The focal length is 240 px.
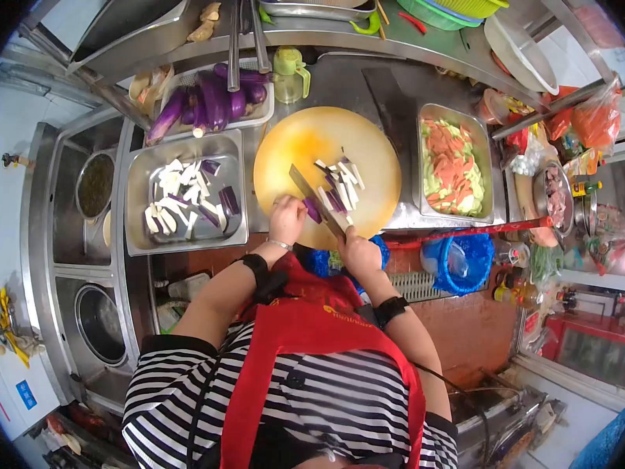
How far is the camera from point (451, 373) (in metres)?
1.409

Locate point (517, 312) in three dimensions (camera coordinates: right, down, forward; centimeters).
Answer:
(188.6, 70.9, 152.0)

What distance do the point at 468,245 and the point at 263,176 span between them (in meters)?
1.285

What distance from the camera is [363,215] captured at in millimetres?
572

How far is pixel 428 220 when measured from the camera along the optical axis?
0.635 meters

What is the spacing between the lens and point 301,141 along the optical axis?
1.855 ft

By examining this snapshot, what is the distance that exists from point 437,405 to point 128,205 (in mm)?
726

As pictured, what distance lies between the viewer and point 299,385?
189 mm

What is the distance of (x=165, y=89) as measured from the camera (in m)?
0.491

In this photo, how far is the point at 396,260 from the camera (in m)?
1.426

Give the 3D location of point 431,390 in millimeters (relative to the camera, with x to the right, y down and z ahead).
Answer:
(169, 222, 257)

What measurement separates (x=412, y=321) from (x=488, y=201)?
0.435 metres

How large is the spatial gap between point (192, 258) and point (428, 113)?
1.457 meters

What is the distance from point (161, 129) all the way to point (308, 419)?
2.036 ft

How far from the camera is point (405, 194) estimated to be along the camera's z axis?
24.02 inches

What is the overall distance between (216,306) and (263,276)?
0.127 metres

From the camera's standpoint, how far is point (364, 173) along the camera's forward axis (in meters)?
0.572

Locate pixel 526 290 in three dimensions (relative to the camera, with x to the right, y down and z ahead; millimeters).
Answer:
(1582, 410, 1205)
